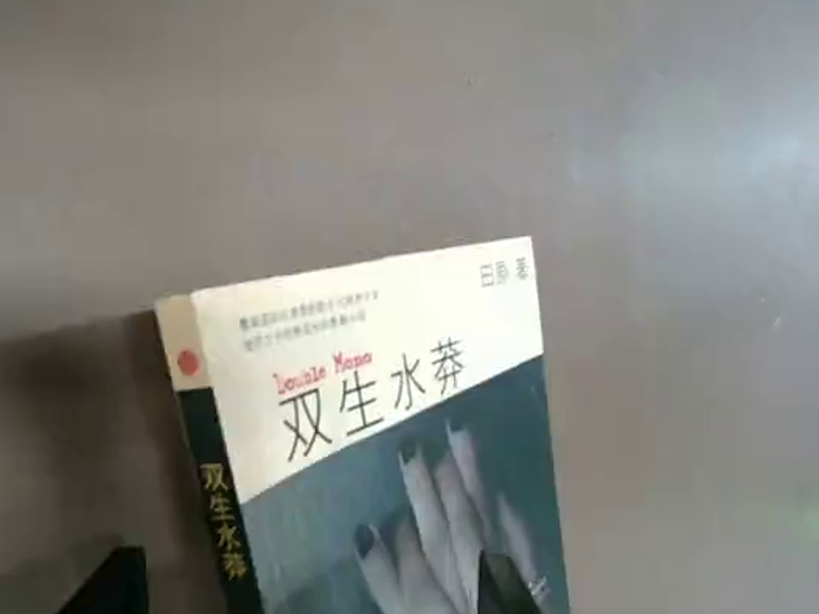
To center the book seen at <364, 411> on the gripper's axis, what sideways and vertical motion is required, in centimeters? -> You'd move 1.3 cm to the right and 3.5 cm up.
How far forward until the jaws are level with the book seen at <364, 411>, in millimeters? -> The book seen at <364, 411>: 24 mm.
